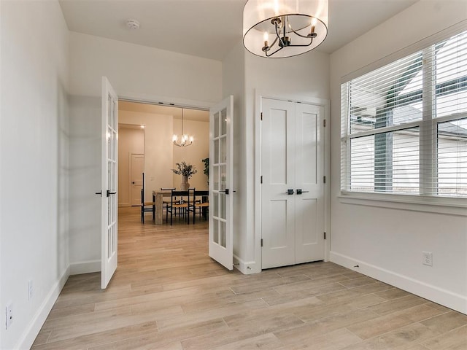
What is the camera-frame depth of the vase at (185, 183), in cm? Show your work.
Edge pixels: (185, 175), (183, 190)
True size across the line of sight ~ 37.2 cm
Size in the image = sqrt((185 - 183)**2 + (190 - 175)**2) = 15 px
Focal length ~ 260 px
Distance = focal length * true size / size in the image = 260 * 37.2 / 15 = 644.8 cm
